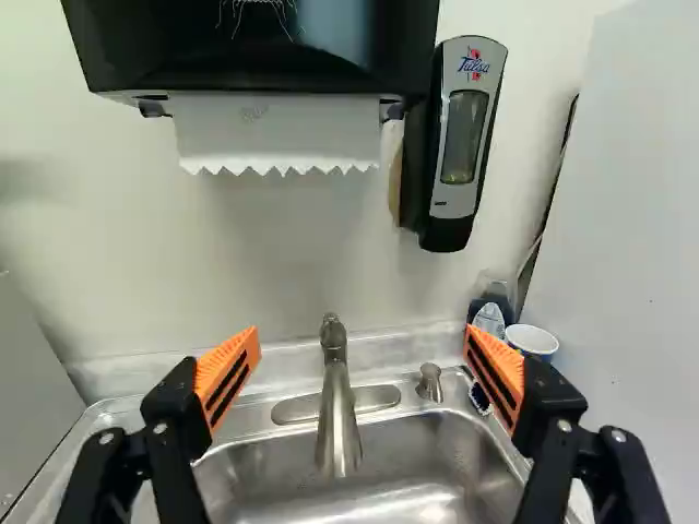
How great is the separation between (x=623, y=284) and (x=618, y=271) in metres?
0.02

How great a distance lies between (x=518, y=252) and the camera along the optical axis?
0.58 meters

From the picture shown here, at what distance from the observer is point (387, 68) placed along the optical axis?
8.88 inches

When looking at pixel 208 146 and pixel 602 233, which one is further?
pixel 602 233

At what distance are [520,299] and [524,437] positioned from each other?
55.1cm

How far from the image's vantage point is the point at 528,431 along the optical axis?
0.11m

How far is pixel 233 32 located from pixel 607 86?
0.50 meters

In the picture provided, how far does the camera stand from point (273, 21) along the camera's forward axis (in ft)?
0.65

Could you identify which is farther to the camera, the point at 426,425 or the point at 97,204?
the point at 426,425

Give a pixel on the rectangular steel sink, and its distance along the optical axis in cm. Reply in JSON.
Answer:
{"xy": [427, 465], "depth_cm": 54.7}

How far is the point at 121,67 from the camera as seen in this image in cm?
19.6

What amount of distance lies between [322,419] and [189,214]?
39.1 centimetres

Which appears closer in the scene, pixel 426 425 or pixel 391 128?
pixel 391 128

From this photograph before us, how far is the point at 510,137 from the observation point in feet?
1.56

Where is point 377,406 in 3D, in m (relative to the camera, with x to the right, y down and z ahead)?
(0.035, 0.269, 0.522)

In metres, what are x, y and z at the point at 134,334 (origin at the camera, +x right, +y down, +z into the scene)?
(-0.441, 0.122, 0.505)

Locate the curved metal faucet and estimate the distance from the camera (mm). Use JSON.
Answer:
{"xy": [338, 416], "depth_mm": 288}

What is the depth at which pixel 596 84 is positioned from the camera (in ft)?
1.26

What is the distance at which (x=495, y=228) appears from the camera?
0.55 metres
